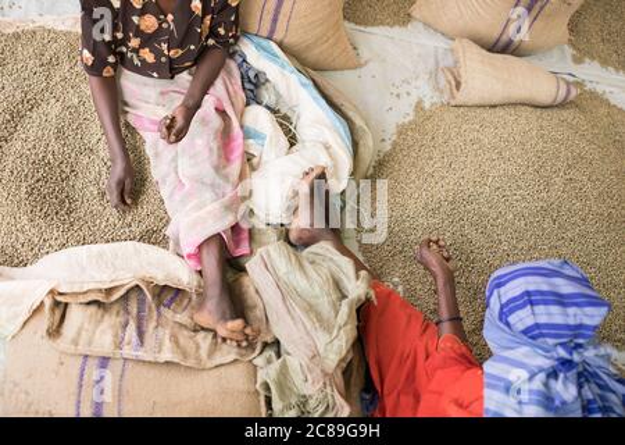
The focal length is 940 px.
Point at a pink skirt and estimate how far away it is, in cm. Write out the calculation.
Pixel: (193, 157)
Endpoints: (174, 79), (232, 255)
Size in the image = √((232 - 174)² + (255 - 79)²) = 185 px
Real size ≈ 55.8 cm
Distance = focal length × real size / size in the image = 940 × 55.8 / 185 = 283.5 cm
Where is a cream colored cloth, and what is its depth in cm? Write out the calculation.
Pixel: (307, 327)
Endpoints: (307, 249), (309, 415)
Size in the image = √((309 - 307)² + (415 - 249)²) = 166 px
Real size ≈ 45.3 cm
Distance = focal length × real size / size in the image = 940 × 45.3 / 166 = 256.5 cm
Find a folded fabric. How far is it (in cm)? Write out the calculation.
Pixel: (310, 135)
Endpoints: (274, 43), (289, 221)
Size in the image = √((289 - 274)² + (221 - 43)²) = 179 px
Real size ≈ 56.7 cm
Distance = focal length × real size / size in the image = 940 × 56.7 / 179 = 297.8 cm
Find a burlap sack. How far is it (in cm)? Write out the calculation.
Pixel: (150, 324)
Endpoints: (47, 321), (272, 335)
Size in the image = √((272 - 47)² + (335 - 321)²) = 225 px
Real size ≈ 62.0 cm
Distance = focal length × real size / size in the image = 940 × 62.0 / 225 = 259.0 cm
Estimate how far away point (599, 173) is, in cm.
310.4
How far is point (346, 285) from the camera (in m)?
2.635
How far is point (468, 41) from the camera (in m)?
3.323
